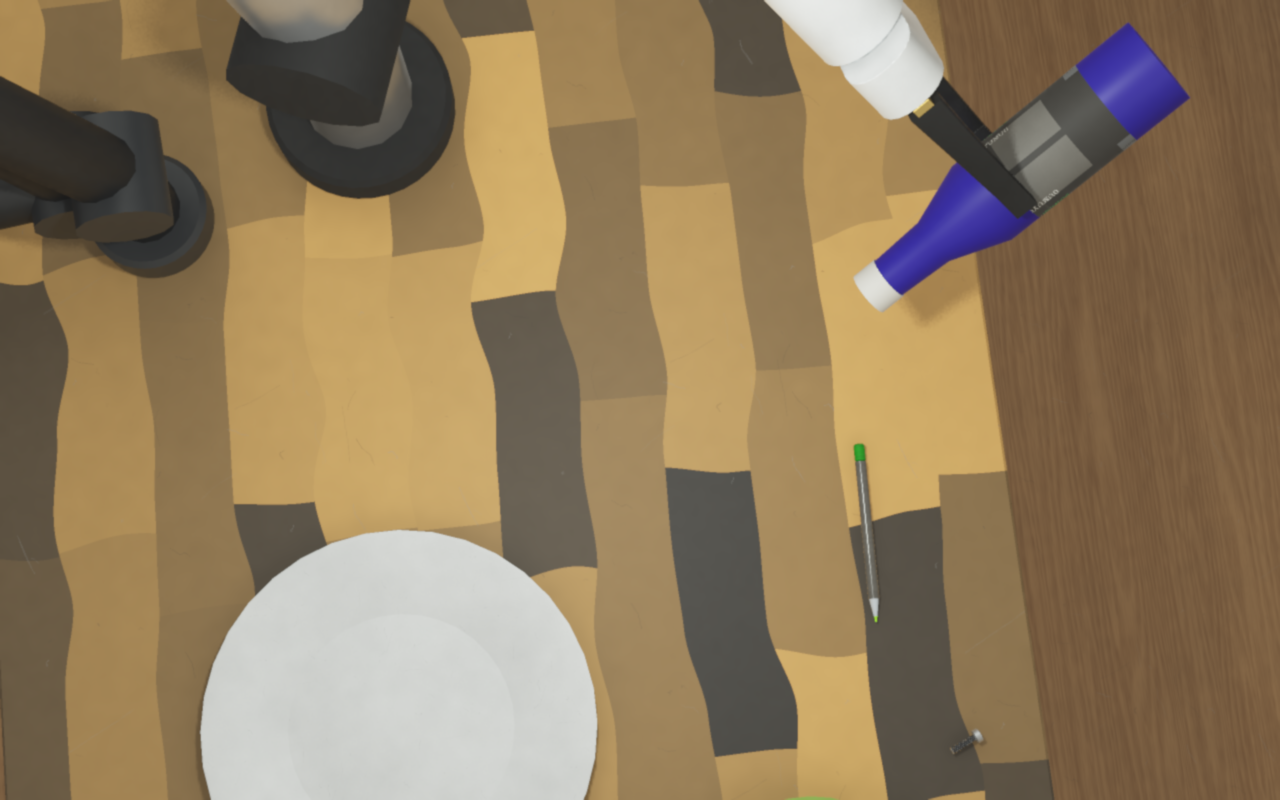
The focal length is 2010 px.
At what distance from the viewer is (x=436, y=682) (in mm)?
1353

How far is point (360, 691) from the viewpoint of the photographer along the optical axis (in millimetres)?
1352

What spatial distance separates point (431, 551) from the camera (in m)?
1.358

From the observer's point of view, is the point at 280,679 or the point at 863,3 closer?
the point at 863,3

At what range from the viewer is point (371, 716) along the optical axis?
1.349 meters

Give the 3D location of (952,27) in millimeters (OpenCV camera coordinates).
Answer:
(348, -415, 2240)

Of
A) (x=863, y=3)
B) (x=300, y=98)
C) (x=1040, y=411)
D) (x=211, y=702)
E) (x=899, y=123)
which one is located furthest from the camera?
(x=1040, y=411)

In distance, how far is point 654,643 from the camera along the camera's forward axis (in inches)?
53.62

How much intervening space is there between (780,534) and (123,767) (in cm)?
46.9

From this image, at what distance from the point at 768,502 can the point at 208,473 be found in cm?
38.6

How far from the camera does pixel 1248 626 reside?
83.50 inches

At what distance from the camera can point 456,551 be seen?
4.451ft

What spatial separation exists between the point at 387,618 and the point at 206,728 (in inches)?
5.47

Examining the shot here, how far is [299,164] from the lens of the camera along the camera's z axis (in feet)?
4.554

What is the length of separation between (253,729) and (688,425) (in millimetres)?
358

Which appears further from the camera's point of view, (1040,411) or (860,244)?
(1040,411)

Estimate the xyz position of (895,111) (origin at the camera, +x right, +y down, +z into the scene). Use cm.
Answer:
(14.8, -16.8, 116.7)
